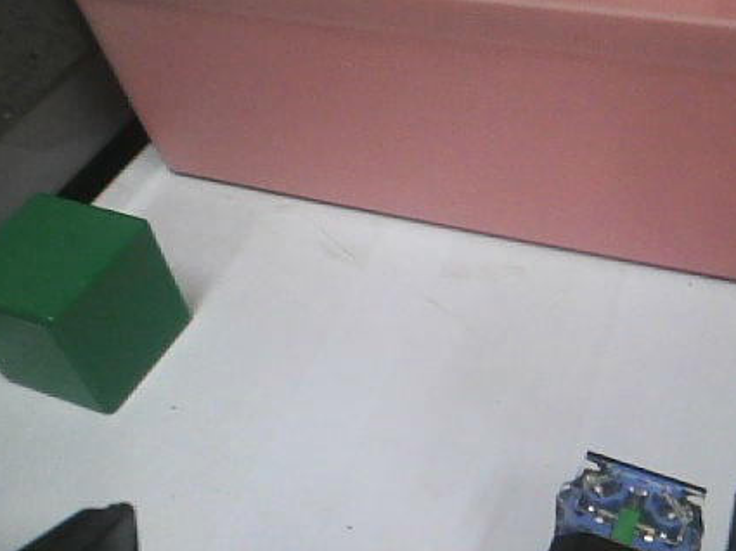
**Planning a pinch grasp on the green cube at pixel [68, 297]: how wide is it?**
0.073 m

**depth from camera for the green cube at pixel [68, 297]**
0.259 m

